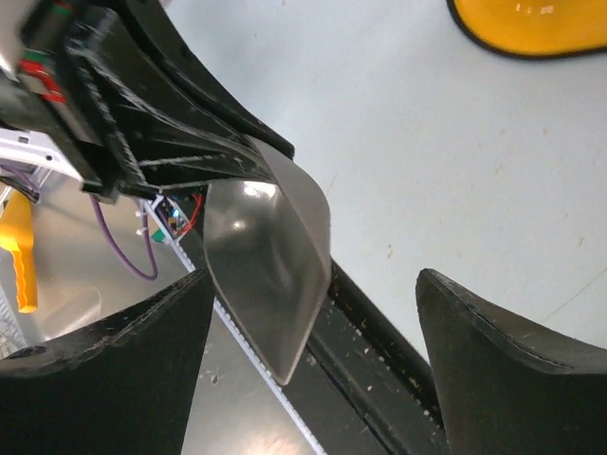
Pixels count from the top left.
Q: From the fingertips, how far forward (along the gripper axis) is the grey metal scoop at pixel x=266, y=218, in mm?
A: 73 mm
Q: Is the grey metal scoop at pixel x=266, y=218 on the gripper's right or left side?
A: left
